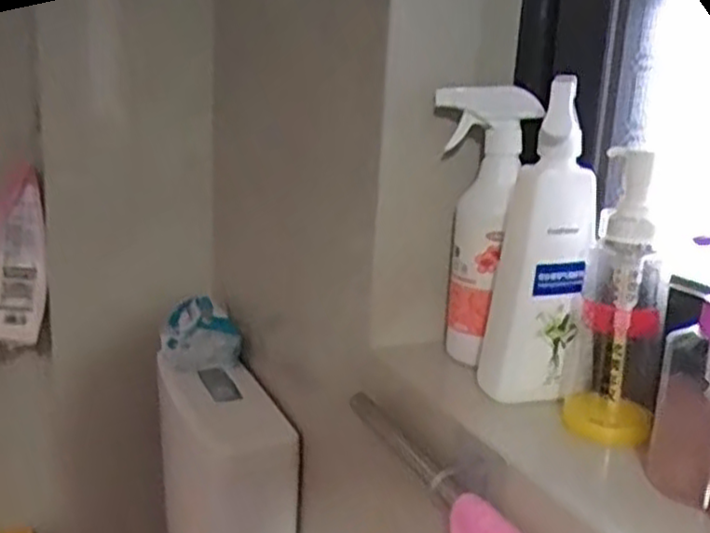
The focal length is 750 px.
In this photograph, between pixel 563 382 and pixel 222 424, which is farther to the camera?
pixel 222 424

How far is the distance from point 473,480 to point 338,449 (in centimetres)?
37.2

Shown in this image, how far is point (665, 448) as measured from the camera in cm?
47.7

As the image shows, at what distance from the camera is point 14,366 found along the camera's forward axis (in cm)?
144.7

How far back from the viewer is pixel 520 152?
0.646m

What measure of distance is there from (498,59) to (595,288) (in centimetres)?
30.5

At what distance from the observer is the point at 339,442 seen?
871 millimetres

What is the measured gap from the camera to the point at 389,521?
933mm

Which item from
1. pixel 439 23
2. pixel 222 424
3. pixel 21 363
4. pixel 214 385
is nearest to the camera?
pixel 439 23

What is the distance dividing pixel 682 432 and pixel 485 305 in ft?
0.655

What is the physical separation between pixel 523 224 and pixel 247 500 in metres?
0.509

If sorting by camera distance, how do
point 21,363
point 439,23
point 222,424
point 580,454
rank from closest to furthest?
1. point 580,454
2. point 439,23
3. point 222,424
4. point 21,363

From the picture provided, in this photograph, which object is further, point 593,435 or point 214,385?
point 214,385

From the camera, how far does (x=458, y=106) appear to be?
0.640m

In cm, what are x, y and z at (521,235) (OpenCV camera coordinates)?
(12.4, -2.3, 56.2)

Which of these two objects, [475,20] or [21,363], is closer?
[475,20]

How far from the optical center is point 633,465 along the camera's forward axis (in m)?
0.503

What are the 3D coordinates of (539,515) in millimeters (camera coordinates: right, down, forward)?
(125, 168, 508)

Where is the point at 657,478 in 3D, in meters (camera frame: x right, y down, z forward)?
(0.192, 0.134, 0.478)

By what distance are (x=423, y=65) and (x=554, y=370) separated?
0.288m

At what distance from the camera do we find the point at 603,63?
607mm

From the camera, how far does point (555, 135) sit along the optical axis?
53.3 cm

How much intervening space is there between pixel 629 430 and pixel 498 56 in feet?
1.284
